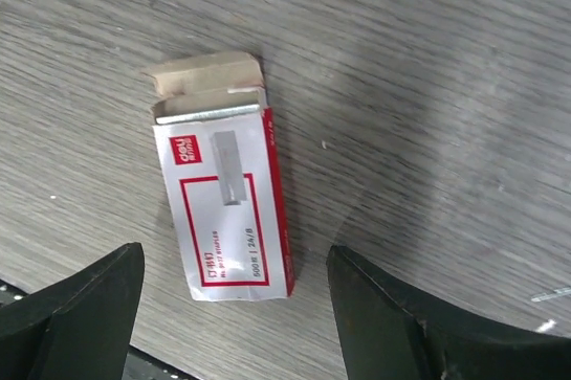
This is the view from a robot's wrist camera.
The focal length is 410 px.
The red-and-white box — real length in meters? Number only.
0.088

Any idea how wide the red-and-white box is in meters? Number only.
0.040

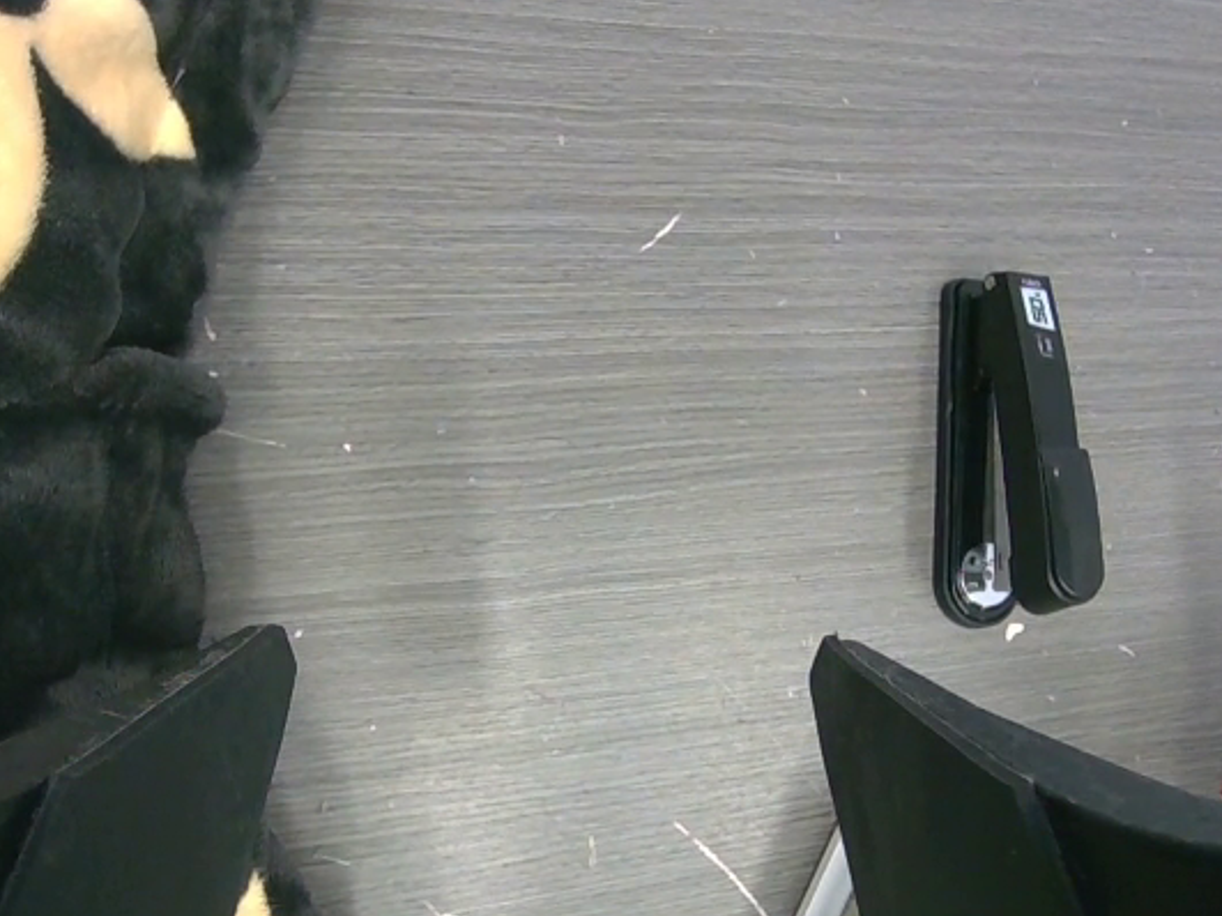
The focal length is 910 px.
The black stapler — real length in meters? Number only.
0.140

Any idea how wide the black stapler is in meters? Number only.
0.059

